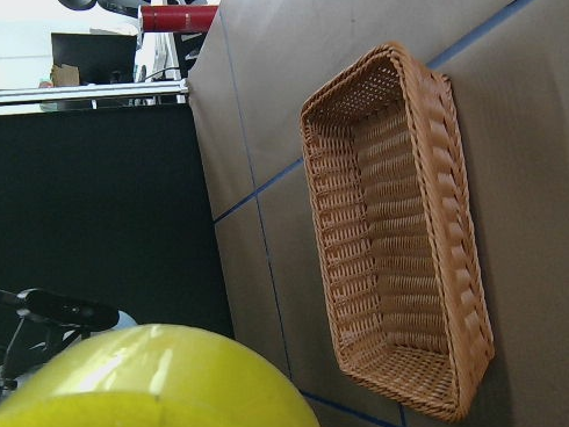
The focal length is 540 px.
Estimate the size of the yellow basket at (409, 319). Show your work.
Real size ≈ 34.3 cm
Edges: (366, 55), (424, 412)
Size in the image = √((424 - 366)² + (412 - 55)²) = 362 px
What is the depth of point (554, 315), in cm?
42.6
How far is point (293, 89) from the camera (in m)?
0.835
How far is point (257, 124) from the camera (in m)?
1.012
